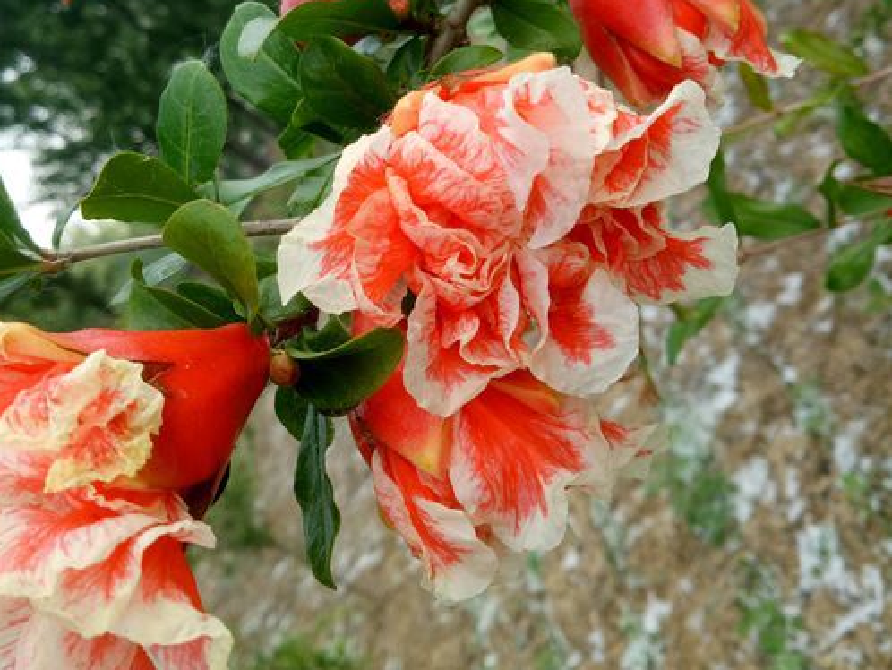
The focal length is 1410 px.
Question: For a 100 millimeters opening, is the pomegranate flower near column 506, row 228 narrow enough?
Answer: yes

Question: Can I get the width of the red calyx near column 188, row 393? Tell me briefly.
Answer: Somewhere near 25 millimeters.

Question: From this vantage point, how far off is the red calyx near column 188, row 393? Tell me briefly.
Answer: 187 millimeters or so.

Question: How far does the camera sit from the green leaf near column 317, row 497? Tell me briefly.
Answer: About 209 millimeters.

